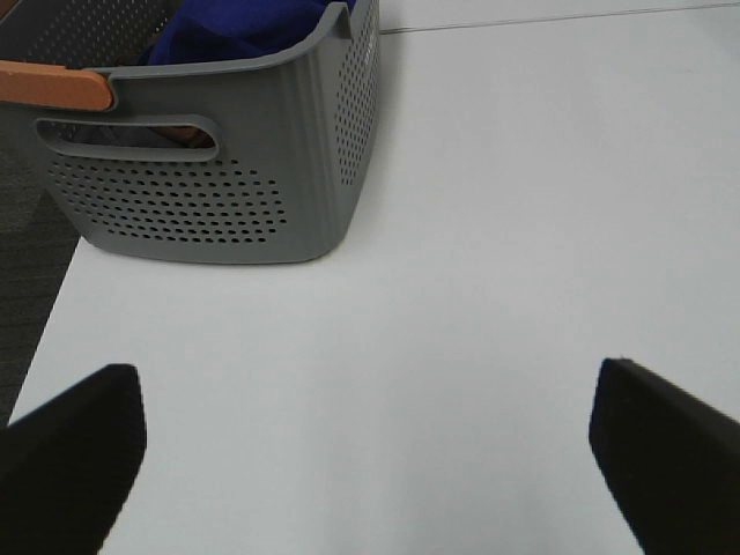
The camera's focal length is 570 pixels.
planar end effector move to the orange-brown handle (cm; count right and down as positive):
-17, -4
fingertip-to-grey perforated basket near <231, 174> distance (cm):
29
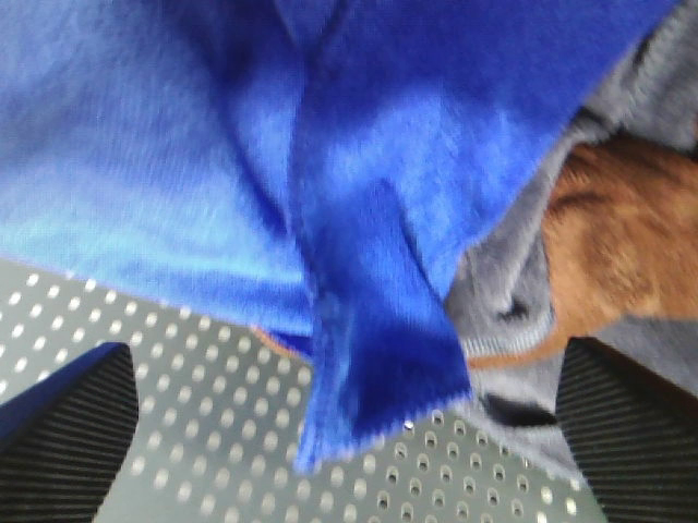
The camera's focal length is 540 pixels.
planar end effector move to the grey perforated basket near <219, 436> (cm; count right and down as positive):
-5, 8
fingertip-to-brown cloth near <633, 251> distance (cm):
9
